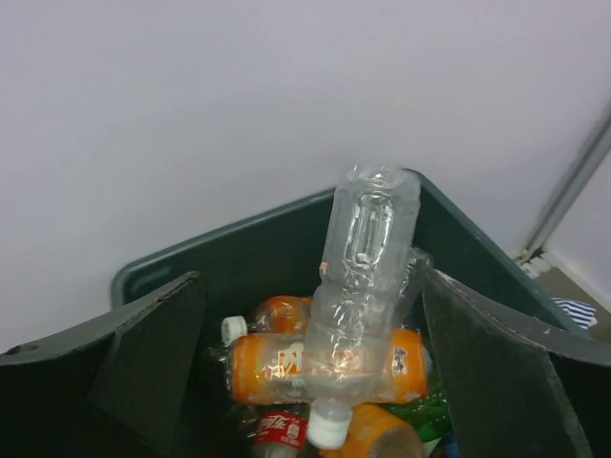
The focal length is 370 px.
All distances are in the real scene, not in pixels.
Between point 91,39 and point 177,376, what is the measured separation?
203 millimetres

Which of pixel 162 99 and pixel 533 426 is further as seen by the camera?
pixel 162 99

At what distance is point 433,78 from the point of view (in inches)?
13.84

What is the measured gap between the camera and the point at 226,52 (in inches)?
9.98

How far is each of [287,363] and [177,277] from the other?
130mm

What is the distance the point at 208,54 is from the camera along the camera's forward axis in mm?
249

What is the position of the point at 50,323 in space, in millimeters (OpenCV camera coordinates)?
(-236, 86, 335)

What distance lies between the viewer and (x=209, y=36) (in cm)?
24.2

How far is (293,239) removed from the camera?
0.385 m

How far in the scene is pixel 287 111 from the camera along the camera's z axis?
30.5cm

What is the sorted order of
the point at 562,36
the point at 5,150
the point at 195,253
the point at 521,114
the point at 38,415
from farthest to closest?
1. the point at 521,114
2. the point at 562,36
3. the point at 195,253
4. the point at 5,150
5. the point at 38,415

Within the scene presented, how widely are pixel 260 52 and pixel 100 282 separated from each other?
0.240 meters

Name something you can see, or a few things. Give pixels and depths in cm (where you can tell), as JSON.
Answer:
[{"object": "bin", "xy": [240, 248], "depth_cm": 35.9}, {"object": "clear bottle", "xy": [368, 259]}]

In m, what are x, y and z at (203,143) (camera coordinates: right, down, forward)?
(-0.083, -0.067, 0.289)

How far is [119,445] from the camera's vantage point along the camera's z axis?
8.6 cm

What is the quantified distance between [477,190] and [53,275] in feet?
1.676

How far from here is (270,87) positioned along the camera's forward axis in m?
0.284

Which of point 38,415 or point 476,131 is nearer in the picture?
point 38,415
